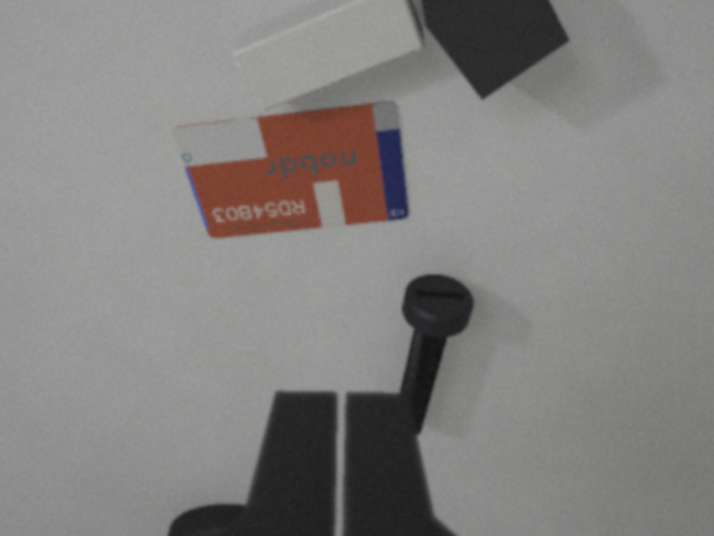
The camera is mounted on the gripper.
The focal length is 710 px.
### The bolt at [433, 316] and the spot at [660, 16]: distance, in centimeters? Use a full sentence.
The direct distance between the bolt at [433, 316] and the spot at [660, 16] works out to 13.7 centimeters.

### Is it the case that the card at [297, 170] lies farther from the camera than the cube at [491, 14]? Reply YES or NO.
YES.

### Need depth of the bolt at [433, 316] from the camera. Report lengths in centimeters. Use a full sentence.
Relative to the camera, the bolt at [433, 316] sits at a depth of 29.4 centimeters.

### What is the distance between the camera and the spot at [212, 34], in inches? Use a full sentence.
The z-distance from the camera to the spot at [212, 34] is 9.7 inches.

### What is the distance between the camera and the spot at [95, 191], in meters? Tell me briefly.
The depth of the spot at [95, 191] is 0.290 meters.

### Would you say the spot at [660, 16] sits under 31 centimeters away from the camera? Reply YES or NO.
YES.

